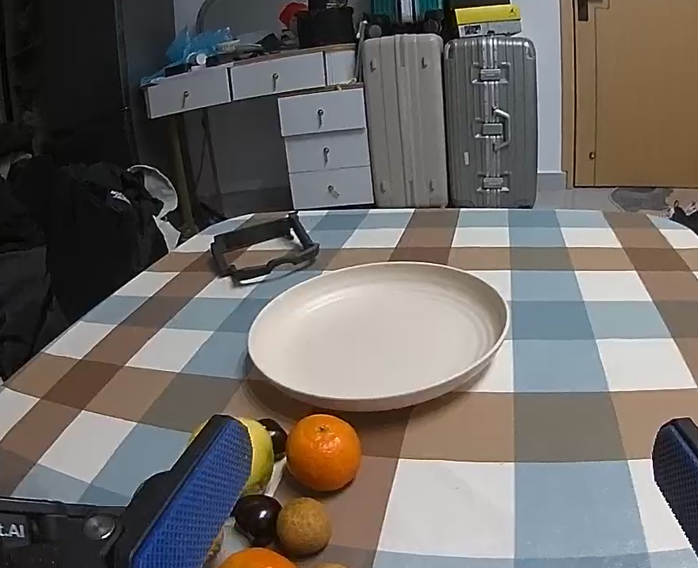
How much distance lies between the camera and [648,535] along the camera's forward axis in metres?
0.186

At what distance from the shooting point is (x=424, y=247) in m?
0.578

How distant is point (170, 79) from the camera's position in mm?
2091

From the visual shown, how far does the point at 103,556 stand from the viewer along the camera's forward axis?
2.51 inches

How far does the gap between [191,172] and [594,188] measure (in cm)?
226.2

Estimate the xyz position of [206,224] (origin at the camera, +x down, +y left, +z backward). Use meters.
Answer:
(-0.316, 0.777, -2.550)

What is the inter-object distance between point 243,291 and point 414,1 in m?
2.031

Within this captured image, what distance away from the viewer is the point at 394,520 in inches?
9.28

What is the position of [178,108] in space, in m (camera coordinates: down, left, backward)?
(-0.829, 0.858, -2.156)

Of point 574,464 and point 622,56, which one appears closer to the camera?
point 574,464

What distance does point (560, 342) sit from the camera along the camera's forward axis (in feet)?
1.169

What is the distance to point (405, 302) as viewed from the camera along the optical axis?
44.3 cm

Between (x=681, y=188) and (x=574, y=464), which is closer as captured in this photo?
(x=574, y=464)

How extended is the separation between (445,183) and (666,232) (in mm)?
1737

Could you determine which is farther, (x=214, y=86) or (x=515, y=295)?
(x=214, y=86)

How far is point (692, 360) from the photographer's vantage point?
300 mm

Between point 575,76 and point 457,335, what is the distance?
2394 mm

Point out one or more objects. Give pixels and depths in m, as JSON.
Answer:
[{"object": "empty cream plate", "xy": [379, 332], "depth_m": 0.408}]
